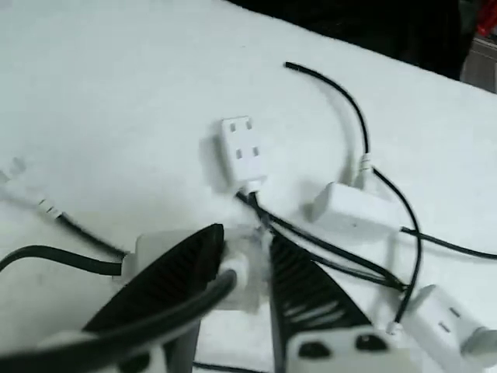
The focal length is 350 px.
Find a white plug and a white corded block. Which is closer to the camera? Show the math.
White plug: pixel (241, 140), depth ≈ 23.9 cm
White corded block: pixel (351, 213), depth ≈ 21.7 cm
Compare the depths: 21.7 < 23.9
Closer: white corded block
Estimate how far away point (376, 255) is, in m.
0.237
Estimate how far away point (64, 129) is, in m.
0.250
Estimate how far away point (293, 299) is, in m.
0.096
